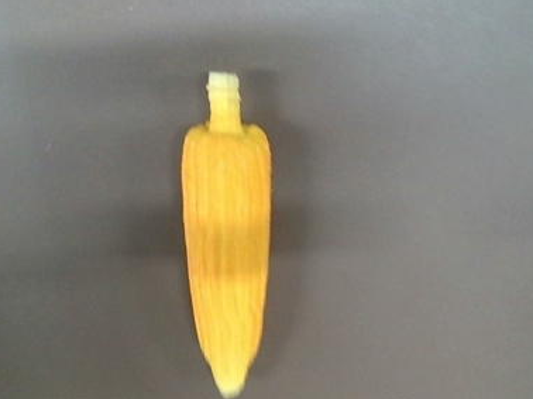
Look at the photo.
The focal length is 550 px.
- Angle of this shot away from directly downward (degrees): 19°
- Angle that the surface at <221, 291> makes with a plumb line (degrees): 85°
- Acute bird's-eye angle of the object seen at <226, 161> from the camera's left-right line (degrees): 90°
